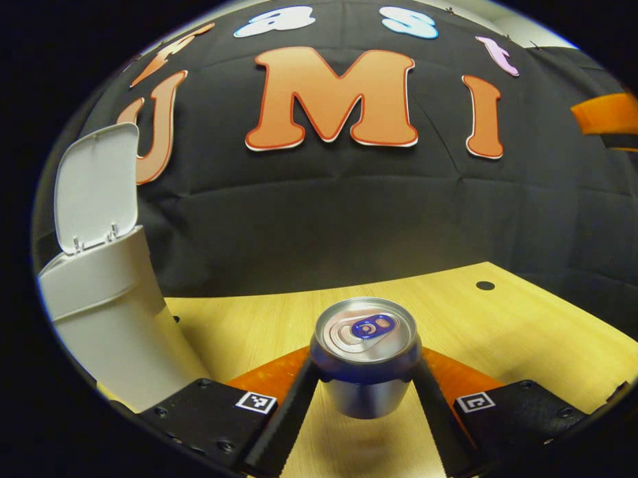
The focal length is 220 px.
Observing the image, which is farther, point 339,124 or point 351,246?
point 351,246

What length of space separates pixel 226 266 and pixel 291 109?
0.444 metres

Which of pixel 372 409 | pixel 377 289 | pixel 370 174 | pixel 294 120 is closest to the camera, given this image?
pixel 372 409

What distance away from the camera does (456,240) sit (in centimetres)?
54.1

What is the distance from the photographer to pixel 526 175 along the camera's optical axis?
47.2 cm

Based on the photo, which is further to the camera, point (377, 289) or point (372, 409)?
point (377, 289)

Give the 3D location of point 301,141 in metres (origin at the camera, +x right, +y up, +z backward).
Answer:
(-0.045, 0.233, -0.421)

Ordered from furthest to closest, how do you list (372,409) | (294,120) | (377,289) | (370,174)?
1. (377,289)
2. (370,174)
3. (294,120)
4. (372,409)

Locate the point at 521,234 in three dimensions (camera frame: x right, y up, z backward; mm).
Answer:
(724, 24, -542)

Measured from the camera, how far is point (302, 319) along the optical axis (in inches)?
18.19

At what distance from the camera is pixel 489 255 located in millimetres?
574

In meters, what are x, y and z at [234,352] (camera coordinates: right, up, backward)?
(-0.182, -0.251, -0.362)

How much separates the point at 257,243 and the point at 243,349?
0.271 m

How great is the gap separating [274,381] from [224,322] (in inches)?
17.82

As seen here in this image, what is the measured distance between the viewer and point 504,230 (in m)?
0.544

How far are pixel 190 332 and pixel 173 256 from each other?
9.02 inches

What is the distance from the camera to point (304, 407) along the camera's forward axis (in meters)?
0.080

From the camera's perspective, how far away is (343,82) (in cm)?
36.6

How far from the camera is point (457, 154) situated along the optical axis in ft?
1.463

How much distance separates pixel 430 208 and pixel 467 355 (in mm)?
400

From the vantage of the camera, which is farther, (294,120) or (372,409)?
(294,120)

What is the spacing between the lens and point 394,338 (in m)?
0.097

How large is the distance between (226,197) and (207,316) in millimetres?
338
